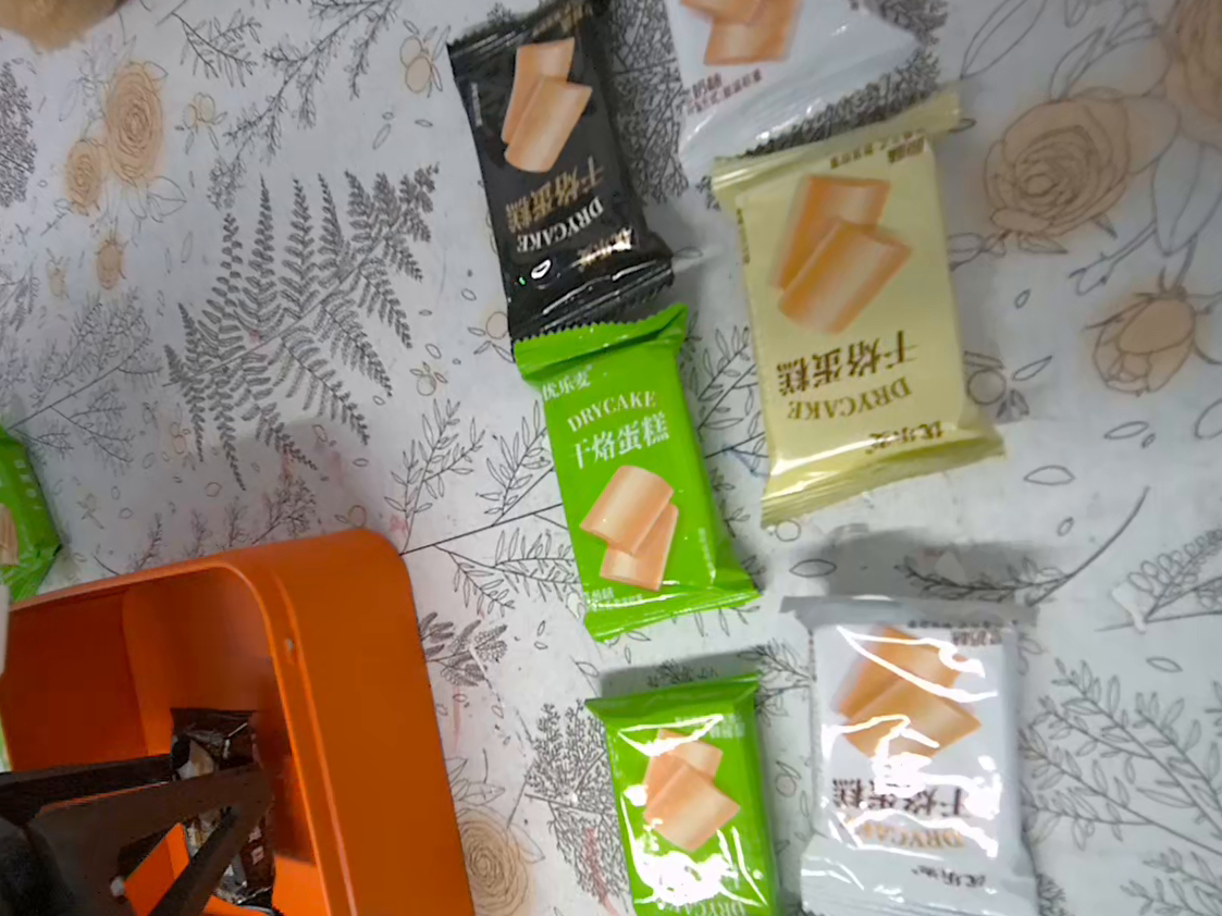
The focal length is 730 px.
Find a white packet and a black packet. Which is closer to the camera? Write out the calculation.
White packet: pixel (784, 38), depth ≈ 16.5 cm
Black packet: pixel (581, 251), depth ≈ 19.5 cm
Comparison: 16.5 < 19.5
Closer: white packet
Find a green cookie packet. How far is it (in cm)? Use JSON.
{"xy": [15, 528], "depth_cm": 36.9}
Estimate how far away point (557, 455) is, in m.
0.210
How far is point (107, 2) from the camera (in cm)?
27.1
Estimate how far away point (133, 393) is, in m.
0.326
